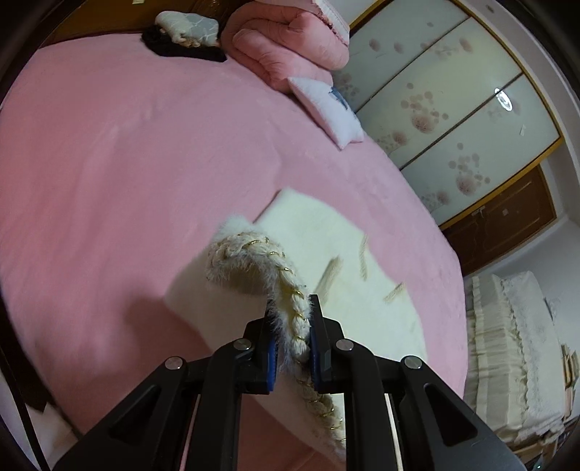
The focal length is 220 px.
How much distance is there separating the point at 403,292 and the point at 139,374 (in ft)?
2.116

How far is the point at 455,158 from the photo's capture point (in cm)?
148.3

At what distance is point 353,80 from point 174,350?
225.0cm

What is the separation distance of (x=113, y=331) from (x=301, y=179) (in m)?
0.531

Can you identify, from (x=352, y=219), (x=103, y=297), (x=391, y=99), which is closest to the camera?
(x=103, y=297)

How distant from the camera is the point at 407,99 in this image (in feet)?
4.749

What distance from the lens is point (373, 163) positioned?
41.73 inches

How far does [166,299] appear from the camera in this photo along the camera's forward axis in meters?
0.243

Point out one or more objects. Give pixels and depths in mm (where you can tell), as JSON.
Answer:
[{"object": "white cushion", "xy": [326, 108], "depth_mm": 835}, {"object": "pink bed", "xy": [127, 163], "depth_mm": 281}, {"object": "cream-covered seat", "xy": [508, 344]}, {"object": "cream-white garment", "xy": [336, 253]}, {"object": "folded pink quilt", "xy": [290, 39]}]

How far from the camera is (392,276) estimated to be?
2.052 ft

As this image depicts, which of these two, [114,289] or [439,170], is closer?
[114,289]

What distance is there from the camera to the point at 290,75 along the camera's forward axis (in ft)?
2.593

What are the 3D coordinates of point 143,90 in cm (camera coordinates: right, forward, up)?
(-37.6, 37.2, 39.7)

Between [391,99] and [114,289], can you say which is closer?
[114,289]

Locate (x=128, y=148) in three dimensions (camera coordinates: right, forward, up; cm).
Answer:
(-28.9, 29.3, 17.5)

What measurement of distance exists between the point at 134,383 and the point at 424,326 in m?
0.738

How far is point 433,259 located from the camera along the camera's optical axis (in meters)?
0.987

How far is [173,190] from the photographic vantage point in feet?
1.054
